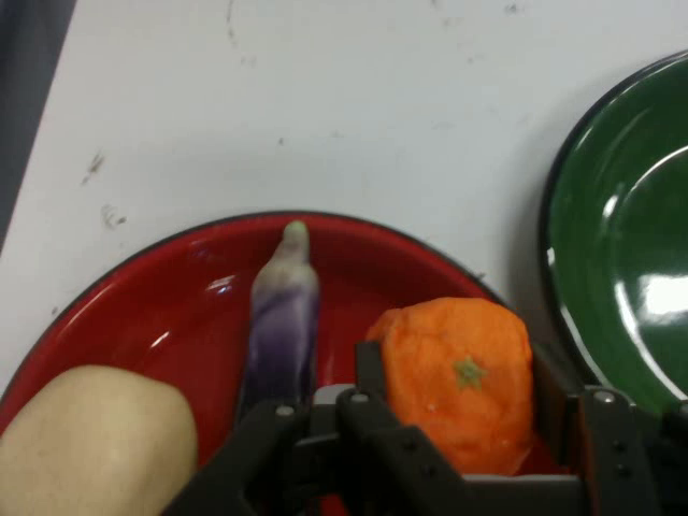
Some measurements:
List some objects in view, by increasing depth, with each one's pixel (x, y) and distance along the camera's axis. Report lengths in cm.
1. beige potato: [96, 441]; 23.3 cm
2. purple eggplant: [280, 363]; 26.4 cm
3. green plate: [614, 251]; 29.7 cm
4. red plate: [176, 312]; 31.0 cm

